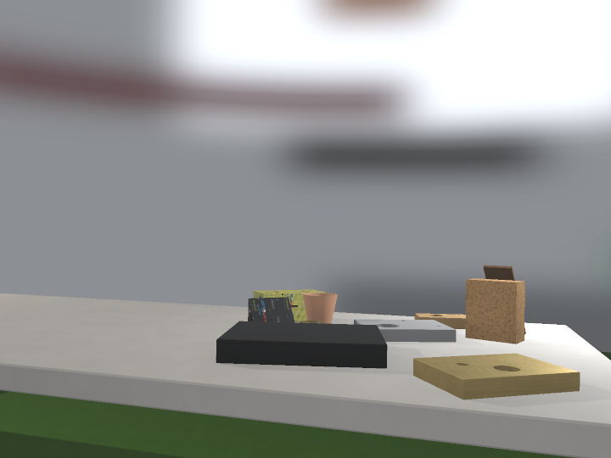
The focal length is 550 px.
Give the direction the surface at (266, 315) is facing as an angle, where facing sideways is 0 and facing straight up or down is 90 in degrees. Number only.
33
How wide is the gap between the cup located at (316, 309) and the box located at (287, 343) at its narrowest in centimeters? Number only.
12
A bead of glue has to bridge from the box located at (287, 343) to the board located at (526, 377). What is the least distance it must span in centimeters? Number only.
4
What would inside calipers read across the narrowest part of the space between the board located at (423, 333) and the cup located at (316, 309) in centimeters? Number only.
4
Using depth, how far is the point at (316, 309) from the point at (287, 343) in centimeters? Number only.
27
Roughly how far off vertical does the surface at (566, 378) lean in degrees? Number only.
0
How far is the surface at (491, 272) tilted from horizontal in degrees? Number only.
57
